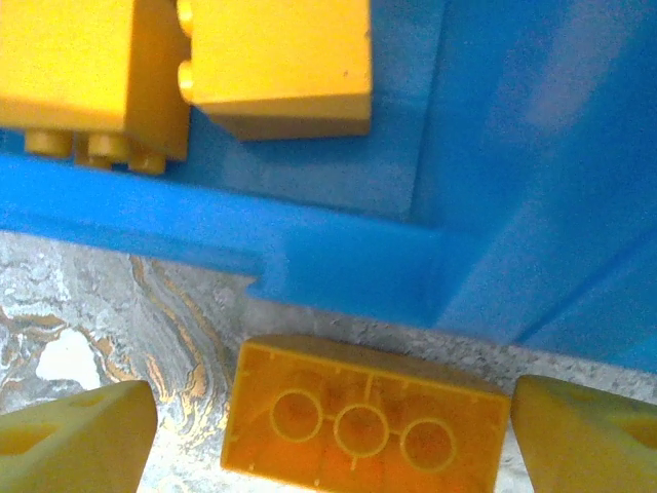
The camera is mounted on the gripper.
Question: Suppose the orange-yellow lego near (89, 67) is pushed on its left side, camera view. Does it slide toward the orange-yellow oblong plastic brick near (332, 416)?
(1) yes (2) no
Answer: 1

Question: In image terms, which way, left or right, should the gripper shift to go from the orange-yellow oblong plastic brick near (332, 416) over to the orange-yellow lego near (89, 67)?
(1) right (2) left
Answer: 2

